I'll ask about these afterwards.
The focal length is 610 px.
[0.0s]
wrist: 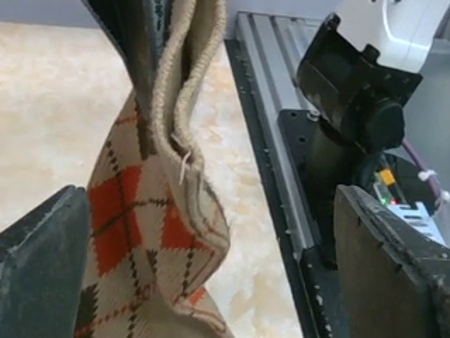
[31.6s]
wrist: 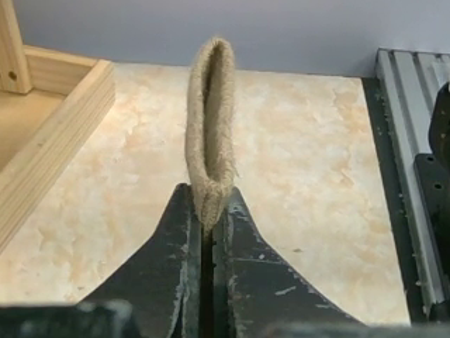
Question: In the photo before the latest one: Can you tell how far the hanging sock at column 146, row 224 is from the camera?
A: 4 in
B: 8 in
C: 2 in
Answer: B

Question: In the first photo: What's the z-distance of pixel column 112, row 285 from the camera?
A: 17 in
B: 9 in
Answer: B

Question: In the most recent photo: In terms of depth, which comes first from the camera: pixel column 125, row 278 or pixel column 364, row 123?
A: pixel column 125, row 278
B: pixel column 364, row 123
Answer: A

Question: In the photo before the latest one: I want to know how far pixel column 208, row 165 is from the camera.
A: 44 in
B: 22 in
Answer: B

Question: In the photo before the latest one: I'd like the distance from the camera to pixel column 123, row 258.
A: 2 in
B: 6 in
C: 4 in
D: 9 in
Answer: D

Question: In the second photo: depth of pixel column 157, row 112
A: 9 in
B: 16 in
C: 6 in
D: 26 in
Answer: D

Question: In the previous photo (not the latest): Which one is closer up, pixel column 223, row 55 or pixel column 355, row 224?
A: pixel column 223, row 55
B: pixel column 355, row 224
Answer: B

